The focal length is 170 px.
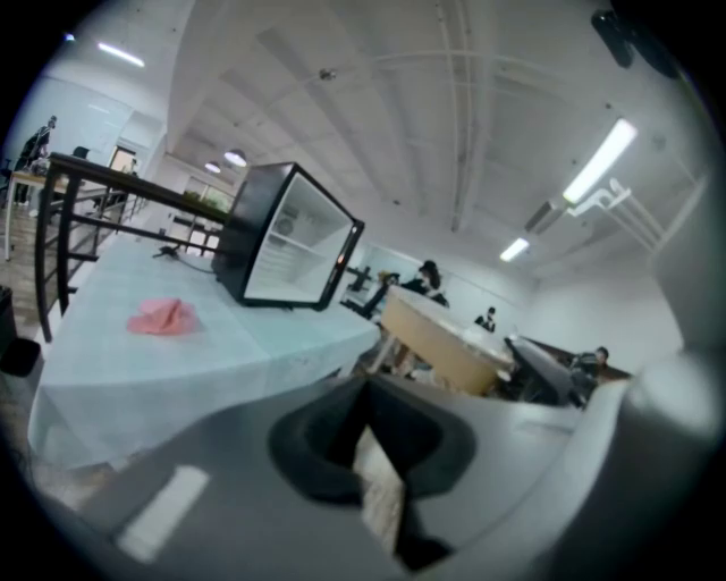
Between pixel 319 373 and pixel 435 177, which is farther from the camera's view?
pixel 435 177

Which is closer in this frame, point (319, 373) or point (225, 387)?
point (225, 387)

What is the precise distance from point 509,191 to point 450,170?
1.113m

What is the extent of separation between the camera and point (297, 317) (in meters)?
0.633

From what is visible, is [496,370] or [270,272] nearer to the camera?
[496,370]

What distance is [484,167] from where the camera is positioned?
2062mm

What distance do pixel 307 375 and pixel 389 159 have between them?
381.8cm

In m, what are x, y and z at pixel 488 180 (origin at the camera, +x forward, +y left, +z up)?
(2.285, -2.173, 1.938)

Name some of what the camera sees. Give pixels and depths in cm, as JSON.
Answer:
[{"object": "fridge", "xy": [286, 238], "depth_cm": 54.9}]

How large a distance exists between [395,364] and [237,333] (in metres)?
1.908

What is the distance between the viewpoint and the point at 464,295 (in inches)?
161.12

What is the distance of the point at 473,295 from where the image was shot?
400.9cm

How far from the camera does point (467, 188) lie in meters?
2.593

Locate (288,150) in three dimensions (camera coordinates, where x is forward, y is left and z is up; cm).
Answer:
(341.8, 191.0, 361.1)

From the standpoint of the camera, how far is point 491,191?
2.451m

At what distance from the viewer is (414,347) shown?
0.531 ft

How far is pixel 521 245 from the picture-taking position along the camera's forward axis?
250.8cm

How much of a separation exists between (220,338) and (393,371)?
1980 mm
